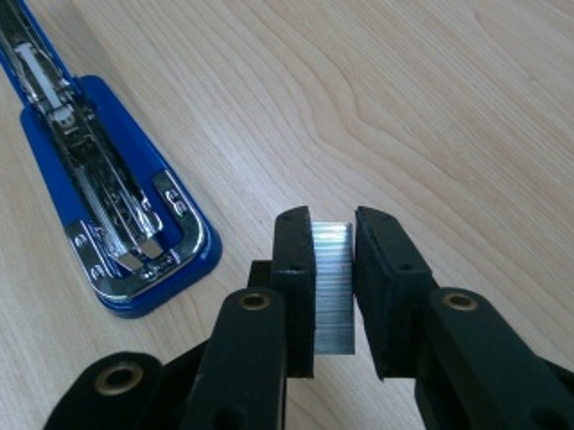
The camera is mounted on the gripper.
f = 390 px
what depth is the spot at pixel column 113, row 158 at
[A] 25.5 centimetres
[B] 17.7 centimetres
B

dist the spot at pixel column 510, row 197 to the spot at pixel column 379, row 197?
[A] 4.5 centimetres
[B] 6.3 centimetres
[C] 12.5 centimetres
[D] 8.9 centimetres
B

Quick one: the spot at pixel column 544, row 128 or the spot at pixel column 381, row 407, which is farther out from the camera?
[A] the spot at pixel column 544, row 128
[B] the spot at pixel column 381, row 407
A

